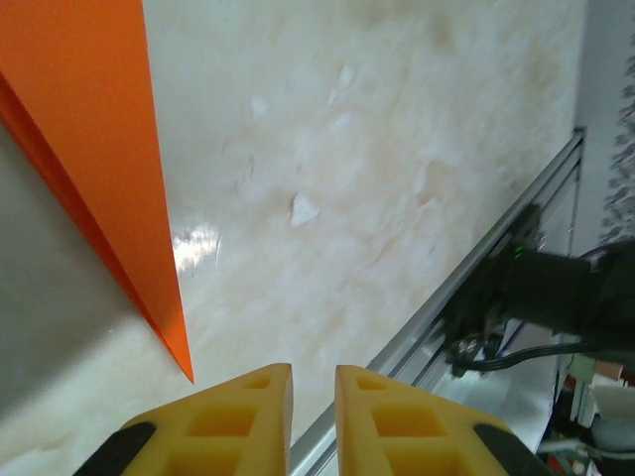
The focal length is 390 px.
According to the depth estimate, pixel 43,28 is 8.1 centimeters from the camera.
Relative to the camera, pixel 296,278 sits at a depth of 15.6 centimeters.
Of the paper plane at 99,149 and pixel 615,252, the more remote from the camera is pixel 615,252.
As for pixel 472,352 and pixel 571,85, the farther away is pixel 571,85.
